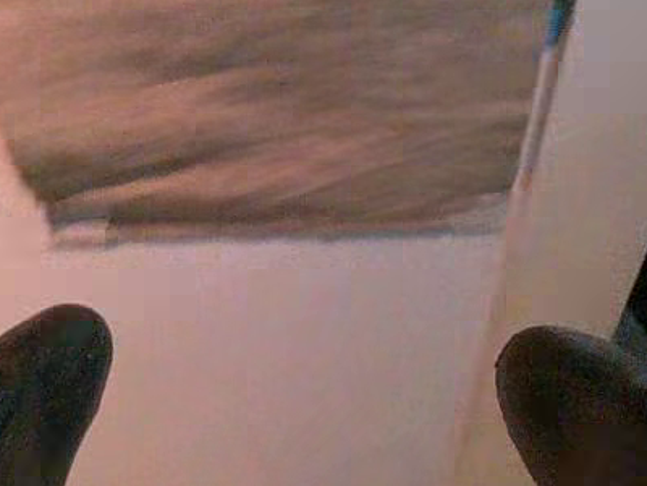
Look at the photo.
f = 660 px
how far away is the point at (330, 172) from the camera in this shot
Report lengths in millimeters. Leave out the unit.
429
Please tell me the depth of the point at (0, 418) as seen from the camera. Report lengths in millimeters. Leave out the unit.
65
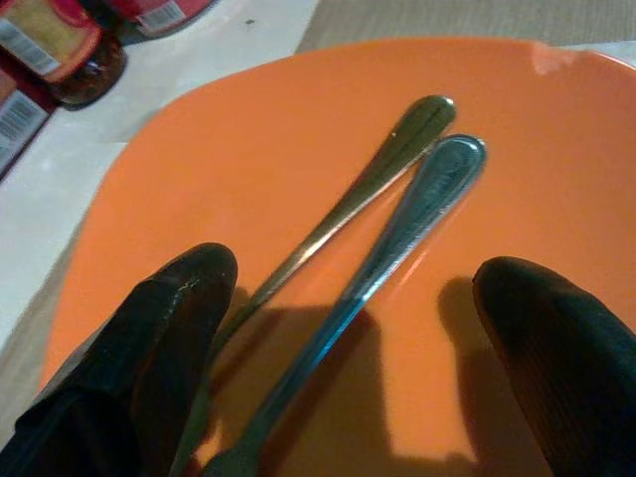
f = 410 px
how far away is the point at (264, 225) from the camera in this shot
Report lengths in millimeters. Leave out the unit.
154
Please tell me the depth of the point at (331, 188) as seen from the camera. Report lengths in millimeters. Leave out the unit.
150
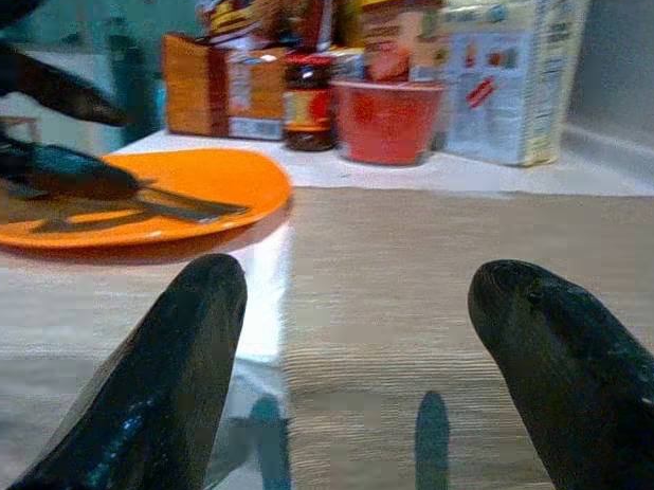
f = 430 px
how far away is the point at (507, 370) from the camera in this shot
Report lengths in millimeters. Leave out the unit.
91
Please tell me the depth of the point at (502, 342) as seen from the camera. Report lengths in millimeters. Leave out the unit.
91
